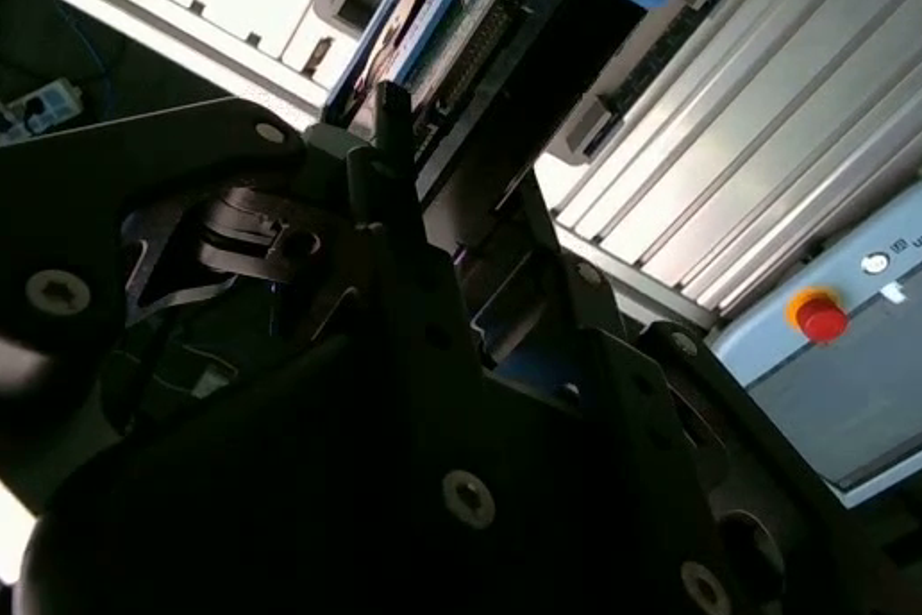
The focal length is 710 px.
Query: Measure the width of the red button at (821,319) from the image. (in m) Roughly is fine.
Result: about 0.03 meters
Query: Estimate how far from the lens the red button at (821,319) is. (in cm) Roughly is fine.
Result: about 47 centimeters
